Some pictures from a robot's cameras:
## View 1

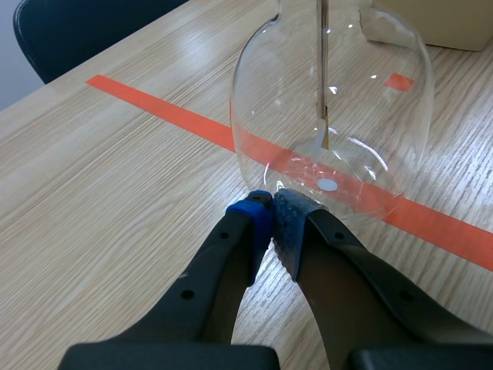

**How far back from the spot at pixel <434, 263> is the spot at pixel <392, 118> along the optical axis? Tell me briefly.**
About 6.9 centimeters further away.

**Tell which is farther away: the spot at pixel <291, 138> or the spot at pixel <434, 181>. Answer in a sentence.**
The spot at pixel <291, 138> sits farther back.

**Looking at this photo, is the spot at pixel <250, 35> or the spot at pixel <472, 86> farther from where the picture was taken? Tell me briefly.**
The spot at pixel <250, 35>, by depth.

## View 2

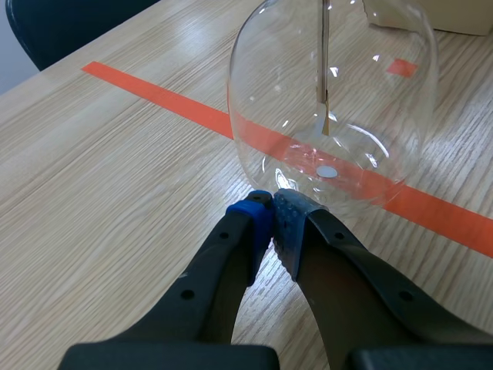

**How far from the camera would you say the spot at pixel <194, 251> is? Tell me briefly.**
Roughly 16.7 centimeters.

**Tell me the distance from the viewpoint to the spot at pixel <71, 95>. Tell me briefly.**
Roughly 31.6 centimeters from the viewpoint.

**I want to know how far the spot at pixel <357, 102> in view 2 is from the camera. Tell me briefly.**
Maybe 21.4 centimeters.

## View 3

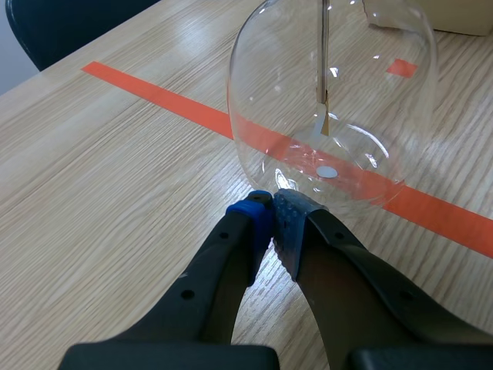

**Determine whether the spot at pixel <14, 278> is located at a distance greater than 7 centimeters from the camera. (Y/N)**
Y.

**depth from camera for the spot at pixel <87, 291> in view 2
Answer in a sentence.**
I'd say 16.6 centimeters.

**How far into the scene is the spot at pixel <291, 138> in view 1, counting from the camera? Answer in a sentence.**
That's 21.4 centimeters.

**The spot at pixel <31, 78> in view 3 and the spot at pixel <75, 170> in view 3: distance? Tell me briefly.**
Close to 22.6 centimeters.

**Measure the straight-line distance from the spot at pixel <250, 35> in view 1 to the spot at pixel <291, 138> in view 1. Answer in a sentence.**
That's roughly 19.5 centimeters.

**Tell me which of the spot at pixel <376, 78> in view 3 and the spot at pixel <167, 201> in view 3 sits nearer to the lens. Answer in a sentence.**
The closer one is the spot at pixel <167, 201> in view 3.

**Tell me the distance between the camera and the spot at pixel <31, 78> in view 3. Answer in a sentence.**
That's 36.9 centimeters.

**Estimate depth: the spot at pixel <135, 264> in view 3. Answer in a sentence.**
I'd say 17.0 centimeters.

